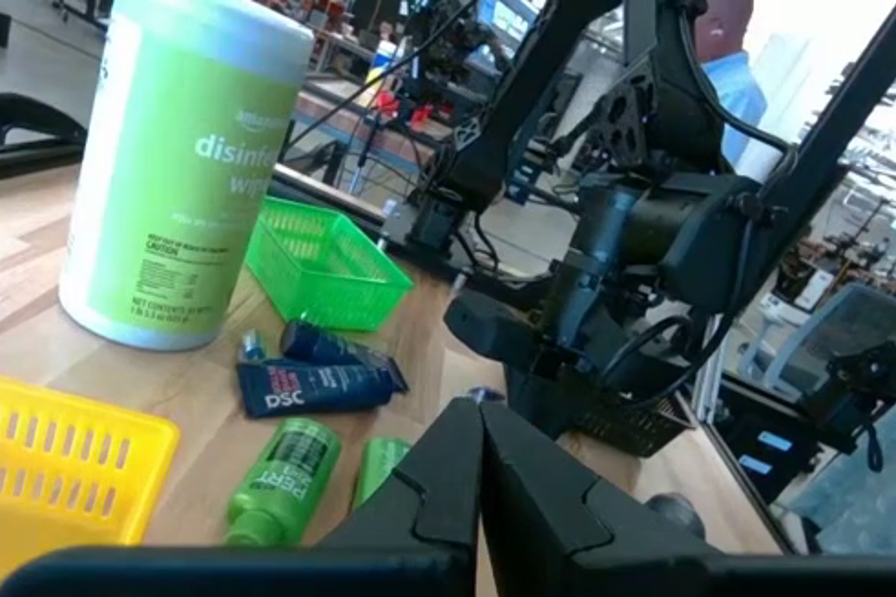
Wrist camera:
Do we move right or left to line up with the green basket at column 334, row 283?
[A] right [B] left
[B]
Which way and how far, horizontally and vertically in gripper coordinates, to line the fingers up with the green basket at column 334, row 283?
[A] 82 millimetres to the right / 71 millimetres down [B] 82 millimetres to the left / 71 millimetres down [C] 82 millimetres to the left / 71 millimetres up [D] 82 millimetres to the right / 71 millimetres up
[B]
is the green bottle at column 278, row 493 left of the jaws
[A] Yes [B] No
[A]
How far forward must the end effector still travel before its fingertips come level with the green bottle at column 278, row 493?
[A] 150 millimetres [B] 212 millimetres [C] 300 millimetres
[A]
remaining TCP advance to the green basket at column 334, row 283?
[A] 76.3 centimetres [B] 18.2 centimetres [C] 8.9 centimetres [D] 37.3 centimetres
[D]
